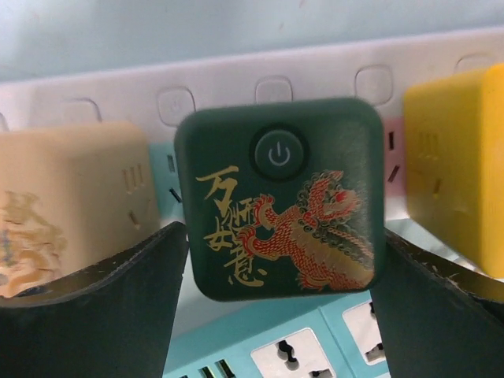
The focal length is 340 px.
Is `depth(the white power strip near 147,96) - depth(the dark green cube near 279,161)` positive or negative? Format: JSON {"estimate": "positive"}
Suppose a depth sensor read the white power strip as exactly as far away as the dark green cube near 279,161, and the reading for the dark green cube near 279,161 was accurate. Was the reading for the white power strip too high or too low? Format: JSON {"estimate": "too low"}
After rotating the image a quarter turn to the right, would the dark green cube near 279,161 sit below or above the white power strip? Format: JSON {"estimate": "below"}
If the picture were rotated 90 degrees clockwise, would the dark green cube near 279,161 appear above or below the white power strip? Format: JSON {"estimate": "below"}
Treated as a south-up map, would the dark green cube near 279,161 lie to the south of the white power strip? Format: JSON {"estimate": "no"}
